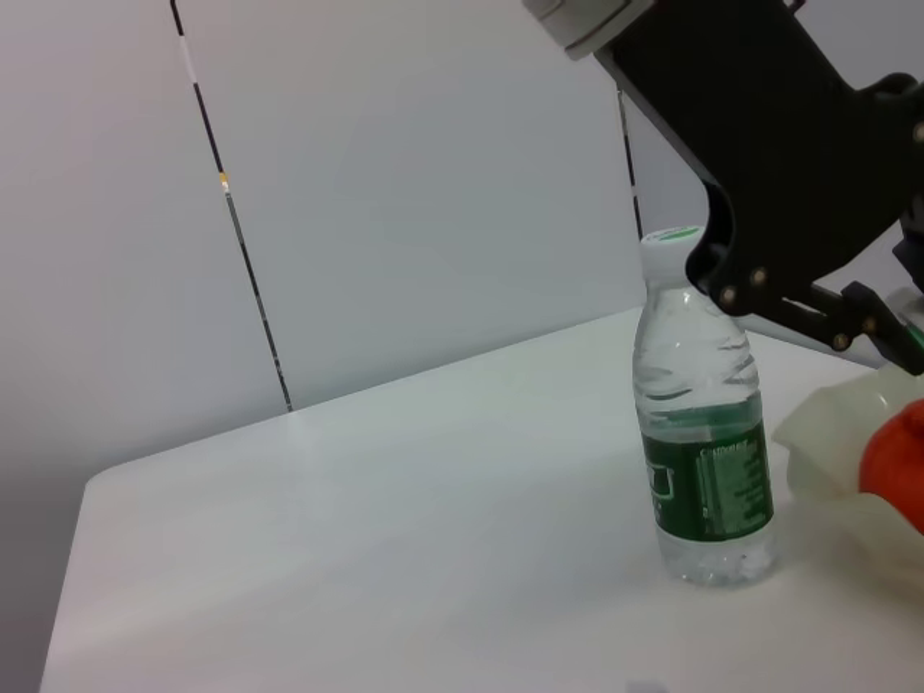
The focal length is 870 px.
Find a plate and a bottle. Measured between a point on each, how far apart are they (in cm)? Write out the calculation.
Plate: pixel (826, 430), depth ≈ 48.2 cm
Bottle: pixel (703, 435), depth ≈ 41.3 cm
Difference across the image ≈ 8.5 cm
Depth difference = 48.2 - 41.3 = 6.9 cm
Distance = √(difference across the image² + depth difference²) = √(8.5² + 6.9²) = 10.9 cm
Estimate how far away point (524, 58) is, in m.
0.856
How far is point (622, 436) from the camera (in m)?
0.642
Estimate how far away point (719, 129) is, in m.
0.268
